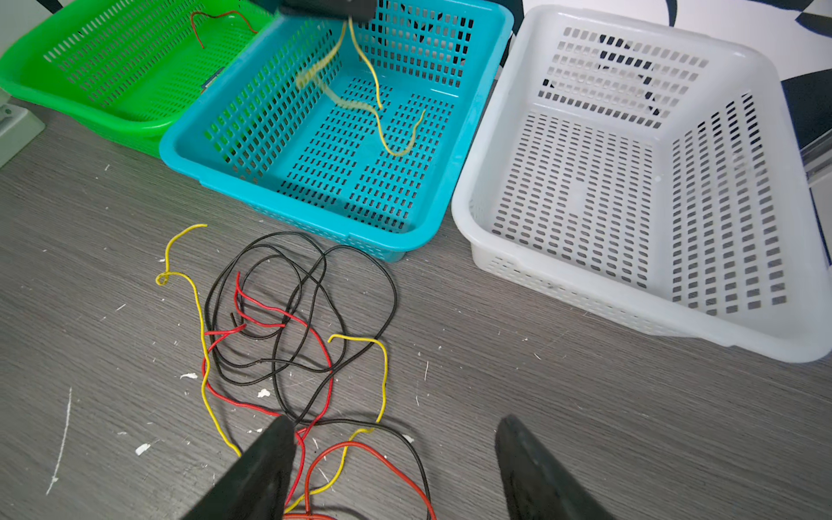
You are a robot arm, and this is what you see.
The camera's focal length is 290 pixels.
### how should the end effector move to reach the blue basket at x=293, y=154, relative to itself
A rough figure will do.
left by 6 in, up by 1 in, forward by 13 in

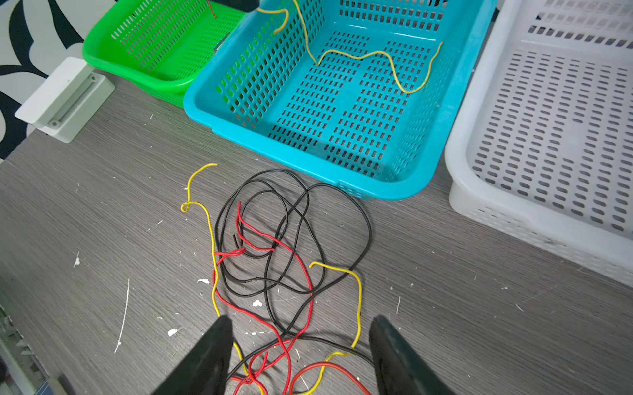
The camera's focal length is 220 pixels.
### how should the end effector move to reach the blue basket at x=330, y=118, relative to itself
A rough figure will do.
right by 1 in, up by 2 in, forward by 11 in

